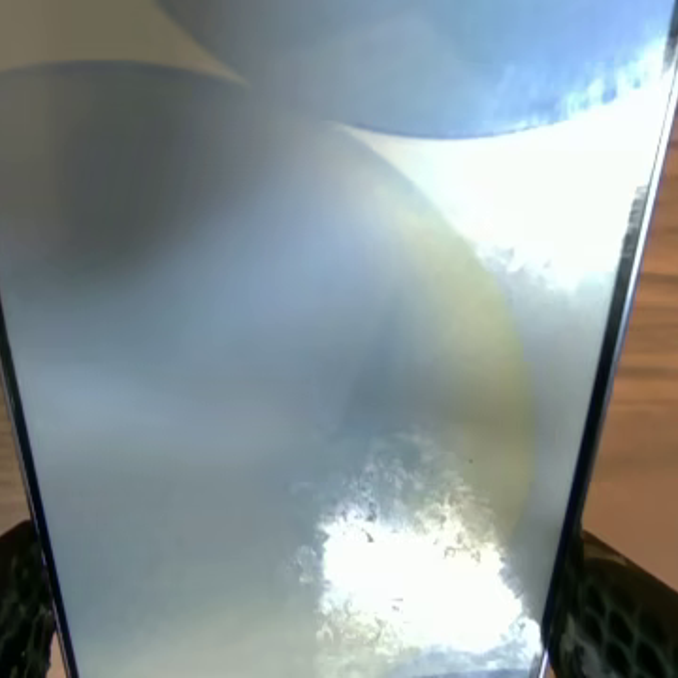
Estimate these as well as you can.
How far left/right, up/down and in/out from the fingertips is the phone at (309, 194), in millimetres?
The arm brings its fingertips to the phone at (309, 194) by translating the gripper 1 mm right, 58 mm up and 6 mm back.

